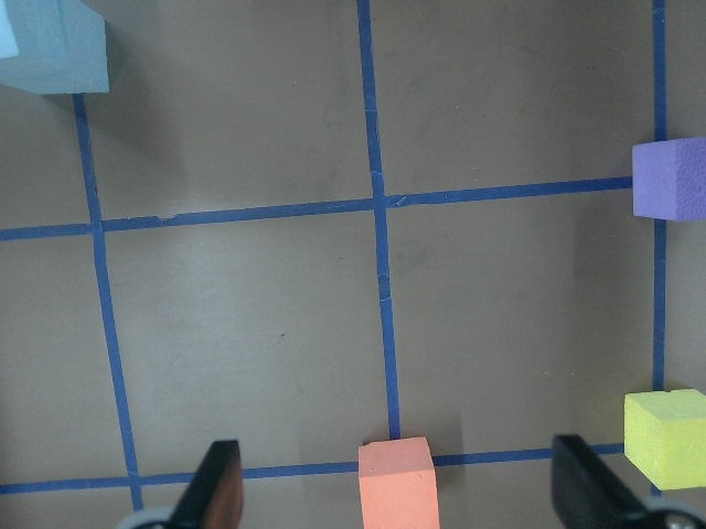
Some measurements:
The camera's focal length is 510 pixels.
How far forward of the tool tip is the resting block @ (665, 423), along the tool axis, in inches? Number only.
9.2

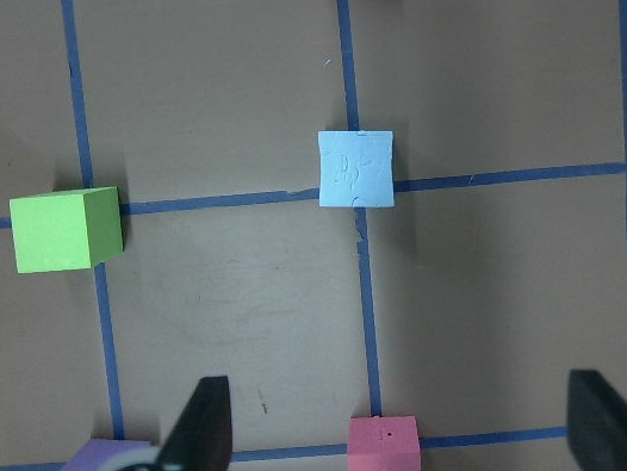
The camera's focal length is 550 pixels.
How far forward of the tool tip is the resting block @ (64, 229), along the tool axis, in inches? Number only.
10.9

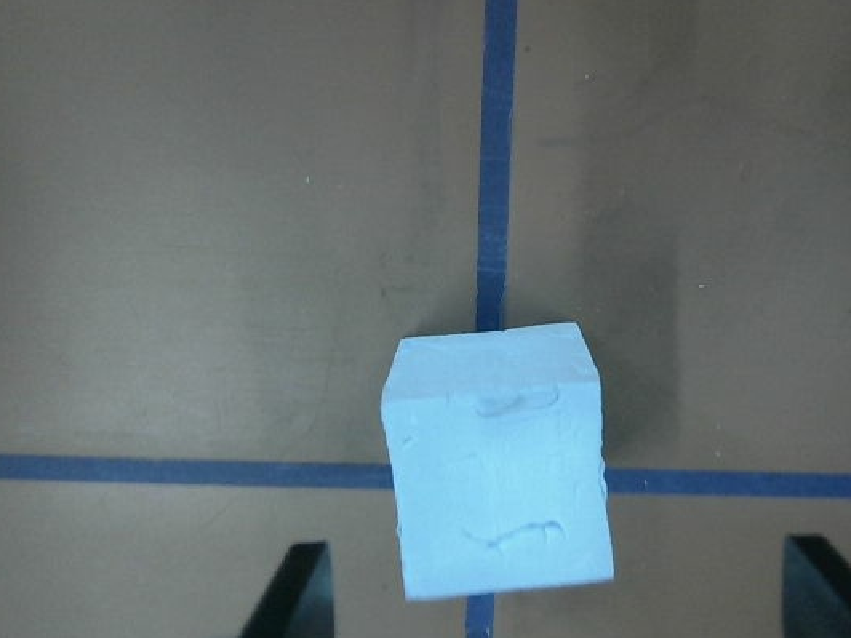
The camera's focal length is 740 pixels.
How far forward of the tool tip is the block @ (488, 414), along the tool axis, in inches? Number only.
1.6

